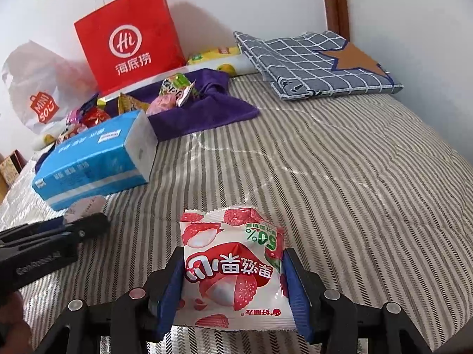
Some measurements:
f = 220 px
Check which of the purple cloth and the blue tissue pack is farther from the camera.
(A) the purple cloth (B) the blue tissue pack
(A)
Judging by the image, how wide do you think the white-and-red lychee jelly packet is?
(A) 4.8 centimetres (B) 1.2 centimetres (C) 2.4 centimetres
(A)
Depth to the white-and-red lychee jelly packet, please.
(A) 17.3 centimetres (B) 9.4 centimetres (C) 31.8 centimetres
(B)
